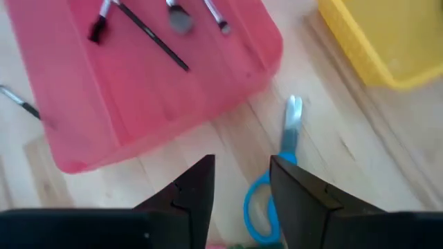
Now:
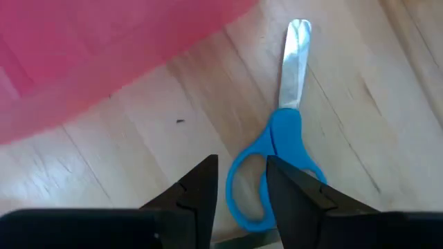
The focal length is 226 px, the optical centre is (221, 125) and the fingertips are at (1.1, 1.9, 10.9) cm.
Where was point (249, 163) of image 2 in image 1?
[261, 191]
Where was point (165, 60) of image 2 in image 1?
[210, 119]
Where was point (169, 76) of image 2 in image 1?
[211, 129]
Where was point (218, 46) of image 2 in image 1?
[244, 111]
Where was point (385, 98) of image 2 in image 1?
[357, 149]
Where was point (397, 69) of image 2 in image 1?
[364, 130]
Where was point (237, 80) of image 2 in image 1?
[255, 132]
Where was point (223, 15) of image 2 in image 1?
[248, 93]
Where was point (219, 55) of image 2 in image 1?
[244, 117]
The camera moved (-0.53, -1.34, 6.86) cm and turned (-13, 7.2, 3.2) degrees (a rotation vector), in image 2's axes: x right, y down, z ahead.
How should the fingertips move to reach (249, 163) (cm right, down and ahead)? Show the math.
Same point in image 1: (261, 191)
Lens distortion: small
Corrected for the turn = (261, 191) rotated by (13, -7.2, -3.2) degrees = (233, 136)
Shift in y = 136 - 163 = -27 px
Pixels from centre = 136 - 125 = 11 px
Depth = (focal length * move down - pixels from centre * move ahead) / shift = (226 * (-1.34) - 11 * 6.86) / (-27) = (-302.84 - 75.46) / (-27) = -378.3 / (-27) = 14.0 cm
Right of the camera = (x - centre x) * depth / focal length = (249 - 221) * 14.0 / 226 = 1.7 cm
Down from the camera = (y - centre y) * depth / focal length = (163 - 125) * 14.0 / 226 = 2.4 cm
From the fingertips = (right, down, depth) - fingertips = (1.7, 2.4, 14.0) - (1.1, 1.9, 10.9) = (0.6, 0.5, 3.1) cm
Between the fingers? no
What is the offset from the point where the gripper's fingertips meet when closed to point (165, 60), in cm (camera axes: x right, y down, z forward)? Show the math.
Same point in image 1: (210, 119)
Lens distortion: small, but the parallax is too slight for a reliable depth
Depth ≈ 13.5 cm
Right of the camera = (x - centre x) * depth / focal length = (165 - 221) * 13.5 / 226 = -3.3 cm
Down from the camera = (y - centre y) * depth / focal length = (60 - 125) * 13.5 / 226 = -3.9 cm
From the fingertips = (right, down, depth) - fingertips = (-3.3, -3.9, 13.5) - (1.1, 1.9, 10.9) = (-4.4, -5.8, 2.6) cm
Between the fingers? no
